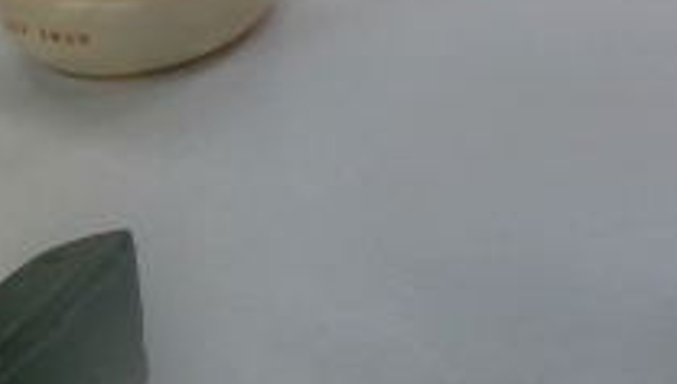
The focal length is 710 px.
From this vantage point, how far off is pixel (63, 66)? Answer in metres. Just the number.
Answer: 0.247
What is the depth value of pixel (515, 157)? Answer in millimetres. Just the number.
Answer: 196
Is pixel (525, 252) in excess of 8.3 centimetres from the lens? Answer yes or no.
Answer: yes
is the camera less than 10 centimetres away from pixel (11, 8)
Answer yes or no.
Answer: no
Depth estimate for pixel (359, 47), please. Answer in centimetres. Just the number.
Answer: 25.3
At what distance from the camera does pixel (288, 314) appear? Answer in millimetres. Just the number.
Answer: 163
